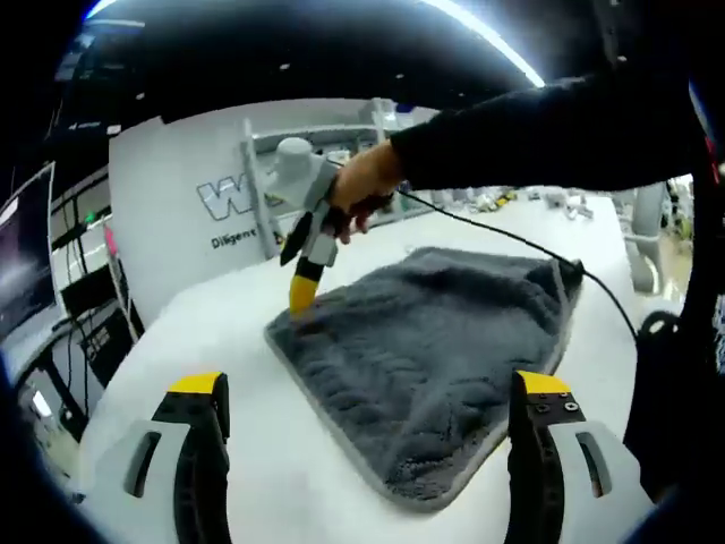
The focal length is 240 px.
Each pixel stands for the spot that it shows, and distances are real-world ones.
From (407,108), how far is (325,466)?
4.517 metres

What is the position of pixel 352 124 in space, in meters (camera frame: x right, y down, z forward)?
(-0.200, -2.079, 2.937)

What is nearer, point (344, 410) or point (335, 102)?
point (344, 410)

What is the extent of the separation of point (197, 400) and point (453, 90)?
15.455 feet

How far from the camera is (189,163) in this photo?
1930 mm

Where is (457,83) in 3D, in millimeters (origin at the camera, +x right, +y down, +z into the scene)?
(1515, -3164, 2906)

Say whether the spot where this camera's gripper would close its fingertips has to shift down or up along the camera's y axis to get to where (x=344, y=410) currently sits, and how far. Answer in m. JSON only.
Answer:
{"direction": "down", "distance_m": 0.052}

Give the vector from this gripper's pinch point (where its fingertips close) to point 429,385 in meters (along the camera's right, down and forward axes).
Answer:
(0.049, 0.034, 0.035)

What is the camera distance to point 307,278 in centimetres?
32.7

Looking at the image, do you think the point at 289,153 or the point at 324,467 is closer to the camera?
the point at 324,467

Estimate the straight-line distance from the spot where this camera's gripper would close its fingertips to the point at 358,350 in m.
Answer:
0.112

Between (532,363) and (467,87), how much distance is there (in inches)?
185.15

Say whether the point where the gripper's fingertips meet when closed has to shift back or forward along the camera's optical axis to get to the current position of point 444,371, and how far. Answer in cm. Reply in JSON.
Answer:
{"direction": "forward", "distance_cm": 4.7}

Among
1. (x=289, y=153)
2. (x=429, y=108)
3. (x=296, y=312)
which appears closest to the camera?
(x=289, y=153)

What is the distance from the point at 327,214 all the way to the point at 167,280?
2.693 m

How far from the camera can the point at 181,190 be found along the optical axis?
6.347 ft

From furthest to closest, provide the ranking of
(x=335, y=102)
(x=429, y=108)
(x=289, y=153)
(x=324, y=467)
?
(x=429, y=108)
(x=335, y=102)
(x=289, y=153)
(x=324, y=467)

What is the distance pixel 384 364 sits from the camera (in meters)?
0.202

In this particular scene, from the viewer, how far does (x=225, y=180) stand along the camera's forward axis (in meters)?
2.189

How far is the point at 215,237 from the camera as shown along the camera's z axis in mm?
2219

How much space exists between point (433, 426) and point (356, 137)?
3.196 metres

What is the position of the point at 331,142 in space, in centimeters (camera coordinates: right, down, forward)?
(-44.8, -162.2, 269.0)

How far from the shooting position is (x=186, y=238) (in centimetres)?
203.5

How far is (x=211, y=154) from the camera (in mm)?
2049

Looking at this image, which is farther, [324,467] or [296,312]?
[296,312]

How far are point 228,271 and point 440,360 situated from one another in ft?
8.808

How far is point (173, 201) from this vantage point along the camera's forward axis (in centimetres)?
190.2
